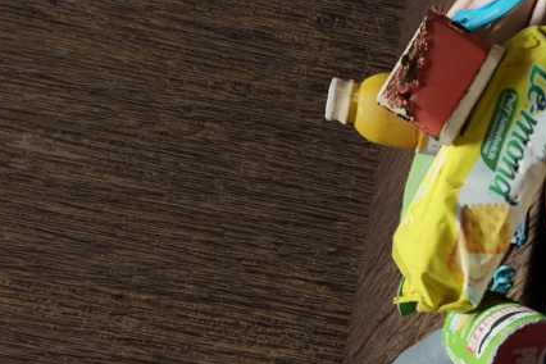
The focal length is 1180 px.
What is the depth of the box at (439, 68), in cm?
91.9
